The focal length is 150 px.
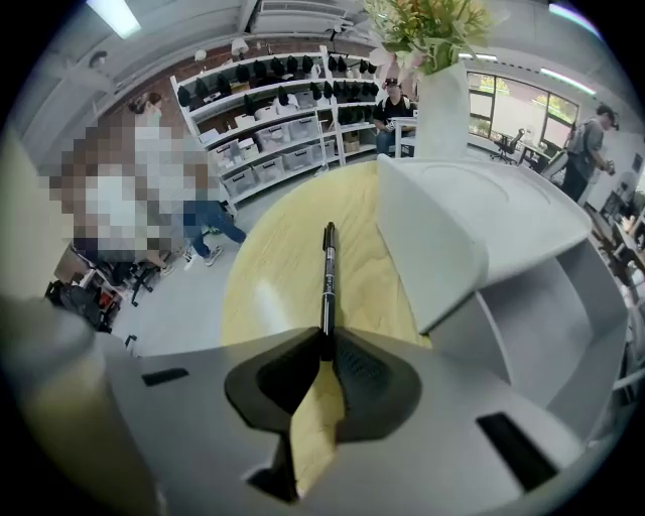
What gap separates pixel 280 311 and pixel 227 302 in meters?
0.065

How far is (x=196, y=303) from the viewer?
3.365 feet

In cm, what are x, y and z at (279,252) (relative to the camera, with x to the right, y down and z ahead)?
(-5.7, -0.3, 17.7)

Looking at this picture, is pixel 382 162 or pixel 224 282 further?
pixel 224 282

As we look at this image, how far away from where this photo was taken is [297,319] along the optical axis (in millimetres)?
122

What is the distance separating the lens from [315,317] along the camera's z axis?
12.9 centimetres

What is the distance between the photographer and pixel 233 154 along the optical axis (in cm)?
147.2

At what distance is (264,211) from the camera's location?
1.782 metres

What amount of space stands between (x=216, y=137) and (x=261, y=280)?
7.457ft

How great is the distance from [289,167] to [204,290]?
191.4cm

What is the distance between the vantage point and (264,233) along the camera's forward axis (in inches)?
8.14

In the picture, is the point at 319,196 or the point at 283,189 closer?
the point at 319,196

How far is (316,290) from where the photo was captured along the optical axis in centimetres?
14.2

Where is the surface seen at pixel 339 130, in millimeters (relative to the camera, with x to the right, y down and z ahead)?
(179, -1966, 2015)

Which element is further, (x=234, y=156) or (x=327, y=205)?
(x=234, y=156)

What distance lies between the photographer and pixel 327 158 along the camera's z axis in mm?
2220

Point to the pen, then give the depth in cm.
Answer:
[328,267], 14.5 cm

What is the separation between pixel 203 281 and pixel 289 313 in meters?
1.556

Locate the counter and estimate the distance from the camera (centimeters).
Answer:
(267, 293), 14.3 centimeters

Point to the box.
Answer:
(534, 313)
